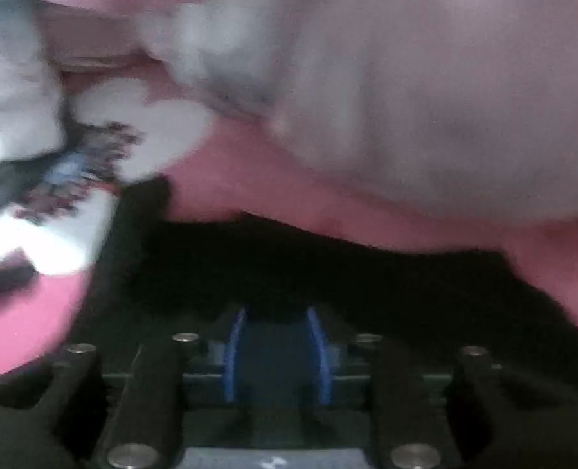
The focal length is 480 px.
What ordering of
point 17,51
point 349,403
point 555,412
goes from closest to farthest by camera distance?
point 555,412
point 349,403
point 17,51

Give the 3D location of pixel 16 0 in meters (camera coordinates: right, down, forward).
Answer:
(-0.301, -0.257, 0.419)

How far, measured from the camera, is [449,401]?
8.1 cm

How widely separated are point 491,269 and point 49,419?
0.213m

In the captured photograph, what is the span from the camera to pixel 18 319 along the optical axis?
0.255 m

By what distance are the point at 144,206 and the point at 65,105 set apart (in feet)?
0.787

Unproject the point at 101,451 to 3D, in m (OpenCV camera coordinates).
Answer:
(-0.025, 0.030, 0.057)

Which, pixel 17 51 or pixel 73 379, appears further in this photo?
pixel 17 51

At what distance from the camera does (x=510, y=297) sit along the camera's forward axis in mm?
214

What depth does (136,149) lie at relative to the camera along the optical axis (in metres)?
0.365

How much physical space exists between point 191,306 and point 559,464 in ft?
0.661

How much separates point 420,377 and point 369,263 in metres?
0.156

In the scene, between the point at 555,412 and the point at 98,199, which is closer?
the point at 555,412

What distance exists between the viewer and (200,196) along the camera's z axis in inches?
12.37

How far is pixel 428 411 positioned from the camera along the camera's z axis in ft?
0.228

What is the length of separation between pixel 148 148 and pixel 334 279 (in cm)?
20.6

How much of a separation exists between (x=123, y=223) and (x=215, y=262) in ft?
0.233

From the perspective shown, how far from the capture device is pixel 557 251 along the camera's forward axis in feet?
0.777

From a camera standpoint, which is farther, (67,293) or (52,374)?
(67,293)

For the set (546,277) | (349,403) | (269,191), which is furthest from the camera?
(269,191)

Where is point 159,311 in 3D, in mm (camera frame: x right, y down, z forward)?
(-66, 39, 235)

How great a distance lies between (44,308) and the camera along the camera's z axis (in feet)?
0.855

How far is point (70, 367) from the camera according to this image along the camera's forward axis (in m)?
0.078
